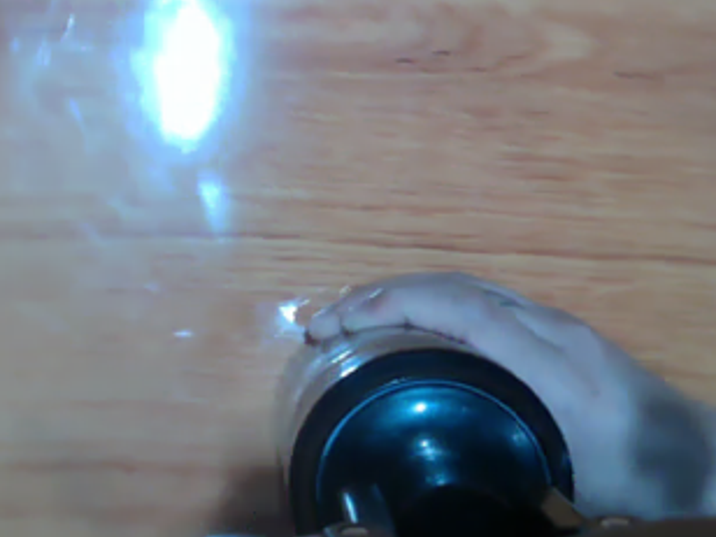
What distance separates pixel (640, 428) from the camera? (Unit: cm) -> Approximately 30.7 cm.
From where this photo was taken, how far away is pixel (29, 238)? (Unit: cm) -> Approximately 33.5 cm.
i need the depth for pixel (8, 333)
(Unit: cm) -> Approximately 33.5 cm.
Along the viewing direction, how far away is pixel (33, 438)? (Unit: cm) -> Approximately 33.6 cm.
